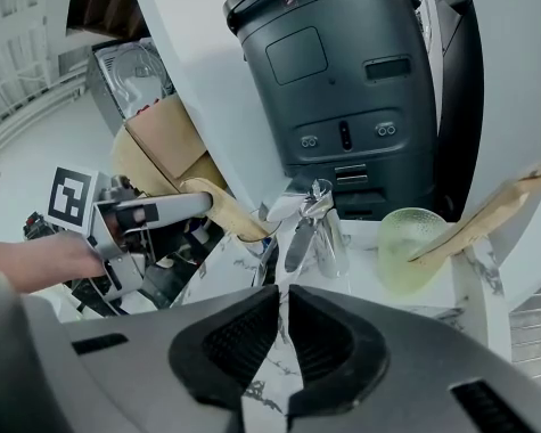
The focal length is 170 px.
Tell me which of point column 325, row 86 and the green cup at column 412, row 242 sits nearer to the lens. Tell me briefly.
Answer:
Going with the green cup at column 412, row 242.
Order the chrome faucet at column 316, row 219 and point column 336, row 275 by distance to the camera: which is closest? Tell me briefly.
Answer:
Going with the chrome faucet at column 316, row 219.
How far is the chrome faucet at column 316, row 219 to the green cup at column 412, row 242, in m? Tell me briefly.
Answer:
roughly 0.142 m
Is the separation between point column 279, row 141 and the camera under 0.74 m?
Answer:
yes
how far is it point column 328, row 243 to point column 325, row 86
Report lengths in m. Tell me briefly.
Answer:
0.414 m
Q: distance between point column 227, row 65 and point column 336, row 275, in m? Tell me briefly.
Answer:
roughly 0.795 m
